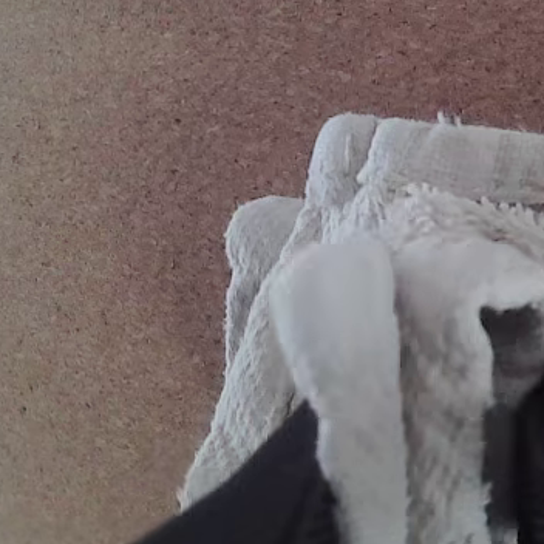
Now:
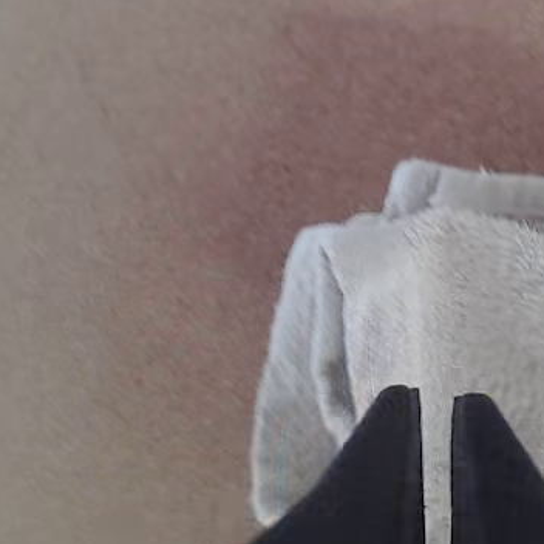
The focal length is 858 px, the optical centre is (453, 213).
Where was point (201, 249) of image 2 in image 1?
[78, 231]
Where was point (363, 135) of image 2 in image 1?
[277, 71]
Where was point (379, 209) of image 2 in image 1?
[300, 188]
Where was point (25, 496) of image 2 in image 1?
out of view
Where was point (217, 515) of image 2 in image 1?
out of view
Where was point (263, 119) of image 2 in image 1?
[149, 51]
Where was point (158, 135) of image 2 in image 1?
[30, 76]
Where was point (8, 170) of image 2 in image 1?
out of view
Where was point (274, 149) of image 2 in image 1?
[161, 92]
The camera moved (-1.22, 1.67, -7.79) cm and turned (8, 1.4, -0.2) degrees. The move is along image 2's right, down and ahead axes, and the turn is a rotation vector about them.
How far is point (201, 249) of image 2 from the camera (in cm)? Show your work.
In image 1: (78, 231)
Lens distortion: too large to triangulate
Estimated depth ≈ 24.7 cm
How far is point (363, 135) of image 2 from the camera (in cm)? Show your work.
In image 1: (277, 71)
Lens distortion: too large to triangulate
Estimated depth ≈ 23.7 cm
